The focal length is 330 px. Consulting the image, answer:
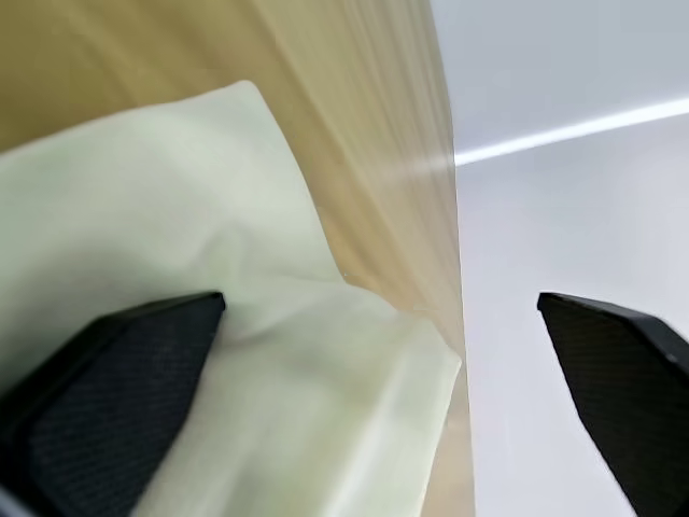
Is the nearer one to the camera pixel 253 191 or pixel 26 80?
pixel 26 80

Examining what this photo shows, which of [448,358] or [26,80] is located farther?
[448,358]

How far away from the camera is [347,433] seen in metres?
0.112

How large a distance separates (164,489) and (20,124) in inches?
3.49

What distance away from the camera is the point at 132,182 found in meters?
0.083

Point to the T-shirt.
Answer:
[215, 355]

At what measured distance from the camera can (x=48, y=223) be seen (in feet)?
0.225

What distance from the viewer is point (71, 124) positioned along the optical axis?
7.6 centimetres

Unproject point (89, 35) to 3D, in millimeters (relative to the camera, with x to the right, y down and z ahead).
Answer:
(-64, -59, 79)

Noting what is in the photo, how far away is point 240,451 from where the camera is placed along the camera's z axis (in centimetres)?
10.4

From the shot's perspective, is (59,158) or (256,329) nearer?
(59,158)

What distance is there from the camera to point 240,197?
108mm

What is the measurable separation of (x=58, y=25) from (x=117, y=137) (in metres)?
0.027

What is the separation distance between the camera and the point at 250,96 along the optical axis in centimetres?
11.7

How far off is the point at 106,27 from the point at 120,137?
0.101ft

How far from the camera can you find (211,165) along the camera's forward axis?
103mm

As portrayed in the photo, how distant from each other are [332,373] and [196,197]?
0.234ft

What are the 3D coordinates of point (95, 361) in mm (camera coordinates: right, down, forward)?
(-39, 13, 50)
